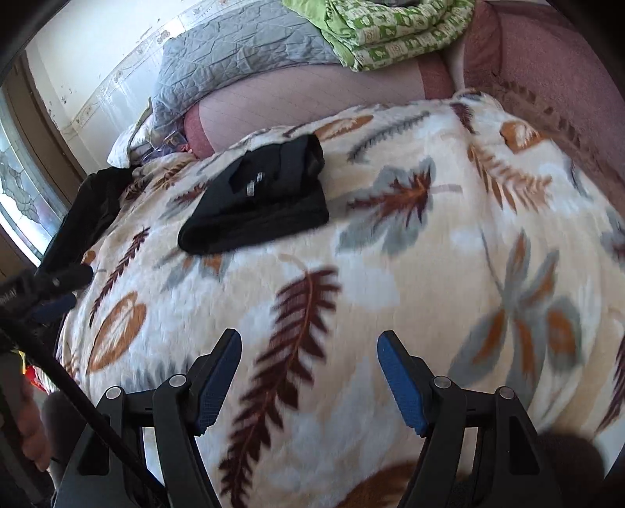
**Question:** depth from camera for the surface at (456, 378)
I need it in centimeters. A rough figure will do. Digits only.
**Answer:** 12

**Question:** How far into the scene is the surface at (255, 430), counting from the camera in centimeters? A rough figure will do. Digits only.
**Answer:** 14

**Question:** Tell me how far it is between the surface at (299, 285) and the surface at (456, 378). I need it in centimeters. A rough figure will do. Digits only.
**Answer:** 15

**Question:** How far away does the surface at (299, 285) sit from the point where this was shot in centimeters? A rough figure will do. Digits only.
**Answer:** 21

**Question:** Depth comparison between the surface at (474, 302) and the surface at (127, 233): which is farther?
**Answer:** surface at (127, 233)

**Question:** the depth at the surface at (456, 323) in centimeters? A rough figure will do. Digits only.
**Answer:** 14

**Question:** If I drew a straight line from the surface at (474, 302) to the surface at (255, 430), how long would it be in centimeters? A rough figure will do. Digits only.
**Answer:** 18

